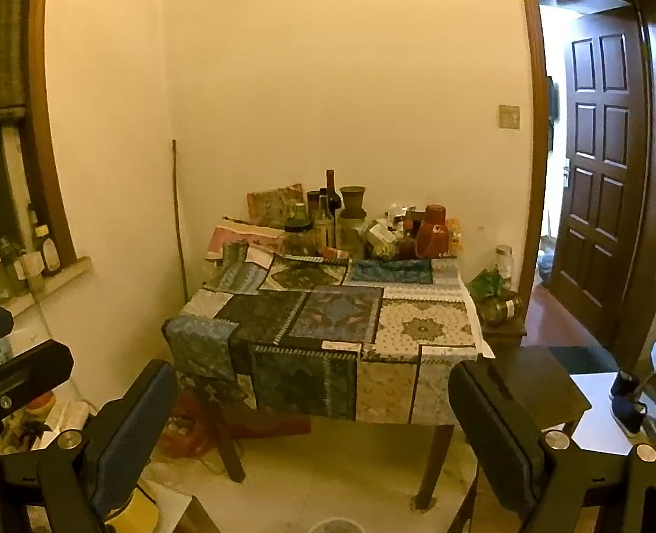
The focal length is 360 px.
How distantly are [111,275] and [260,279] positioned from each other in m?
0.592

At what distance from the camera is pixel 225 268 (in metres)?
1.088

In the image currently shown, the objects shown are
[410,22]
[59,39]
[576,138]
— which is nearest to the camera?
[59,39]

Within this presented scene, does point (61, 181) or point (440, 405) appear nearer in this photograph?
point (440, 405)

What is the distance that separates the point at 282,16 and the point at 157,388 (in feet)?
4.709

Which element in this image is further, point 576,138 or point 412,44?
point 576,138

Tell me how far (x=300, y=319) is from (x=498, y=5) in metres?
1.302

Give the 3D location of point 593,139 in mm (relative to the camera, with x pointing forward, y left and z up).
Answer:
(1588, -1580, 744)

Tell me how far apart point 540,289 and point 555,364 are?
1594 mm

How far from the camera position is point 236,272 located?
1062 mm

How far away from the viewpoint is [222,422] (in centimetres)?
100.2

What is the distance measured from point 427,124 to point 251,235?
755 mm

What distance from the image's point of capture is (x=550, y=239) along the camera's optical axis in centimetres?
234.7

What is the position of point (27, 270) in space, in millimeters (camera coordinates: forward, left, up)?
(751, 852, -10)

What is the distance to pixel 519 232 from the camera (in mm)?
1282

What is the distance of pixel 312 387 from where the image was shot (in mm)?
791

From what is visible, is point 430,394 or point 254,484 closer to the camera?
point 430,394

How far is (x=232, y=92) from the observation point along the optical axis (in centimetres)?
128.9

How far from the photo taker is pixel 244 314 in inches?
35.12

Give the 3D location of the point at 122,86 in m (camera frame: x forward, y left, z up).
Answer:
(1.078, 0.774, 0.695)

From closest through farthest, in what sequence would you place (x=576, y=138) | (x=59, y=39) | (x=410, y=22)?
1. (x=59, y=39)
2. (x=410, y=22)
3. (x=576, y=138)

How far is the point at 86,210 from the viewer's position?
1.002 metres

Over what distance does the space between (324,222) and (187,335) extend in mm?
594
